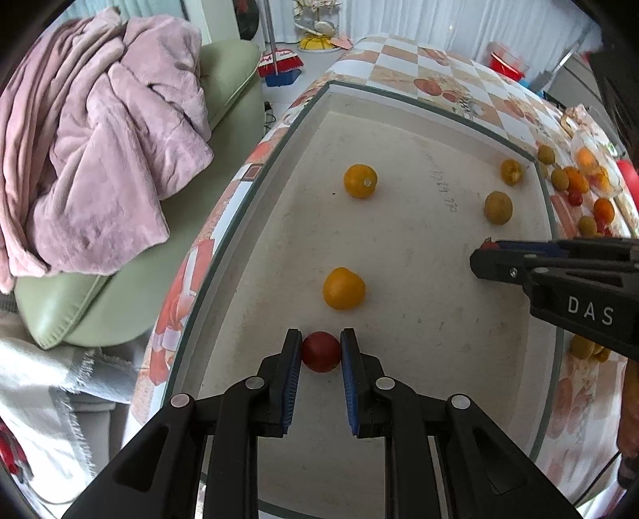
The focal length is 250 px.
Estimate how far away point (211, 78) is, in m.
0.435
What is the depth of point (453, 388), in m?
0.119
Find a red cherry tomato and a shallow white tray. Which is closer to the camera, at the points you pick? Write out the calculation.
Red cherry tomato: at (321, 351), depth ~ 11.1 cm
Shallow white tray: at (419, 247), depth ~ 14.8 cm
Comparison: 11.1 < 14.8
Closer to the camera: red cherry tomato
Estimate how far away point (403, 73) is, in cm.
25.0
